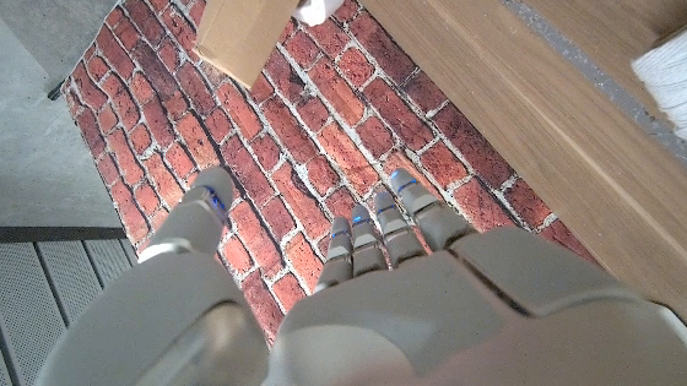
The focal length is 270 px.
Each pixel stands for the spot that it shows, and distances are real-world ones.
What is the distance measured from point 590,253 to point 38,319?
1.781 metres

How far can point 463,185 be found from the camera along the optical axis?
0.558 m

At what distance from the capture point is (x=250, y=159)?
2.180ft

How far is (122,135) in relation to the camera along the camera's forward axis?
0.766 meters

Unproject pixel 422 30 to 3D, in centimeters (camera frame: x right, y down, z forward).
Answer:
(13.9, -26.6, 50.8)

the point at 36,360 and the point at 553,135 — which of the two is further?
the point at 36,360

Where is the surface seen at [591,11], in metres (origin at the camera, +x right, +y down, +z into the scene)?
(0.217, -0.146, 0.261)

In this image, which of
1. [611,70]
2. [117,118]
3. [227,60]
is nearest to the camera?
[227,60]

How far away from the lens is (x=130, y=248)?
5.216ft

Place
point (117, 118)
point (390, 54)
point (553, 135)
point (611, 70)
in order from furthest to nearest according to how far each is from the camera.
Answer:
1. point (117, 118)
2. point (390, 54)
3. point (553, 135)
4. point (611, 70)

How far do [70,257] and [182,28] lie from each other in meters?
1.248

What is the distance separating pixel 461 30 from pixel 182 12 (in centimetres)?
77.0

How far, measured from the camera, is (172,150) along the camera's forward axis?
2.346ft

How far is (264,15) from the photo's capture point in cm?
21.5

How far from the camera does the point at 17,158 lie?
0.940m

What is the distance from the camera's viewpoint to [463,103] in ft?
1.805

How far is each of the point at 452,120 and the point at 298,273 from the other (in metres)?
0.441

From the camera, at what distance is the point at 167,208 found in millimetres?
700

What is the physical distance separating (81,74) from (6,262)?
858 mm

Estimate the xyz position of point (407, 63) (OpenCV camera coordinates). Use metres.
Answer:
(0.139, -0.261, 0.621)

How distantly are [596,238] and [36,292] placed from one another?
6.008ft

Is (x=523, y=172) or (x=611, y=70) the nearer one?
(x=611, y=70)
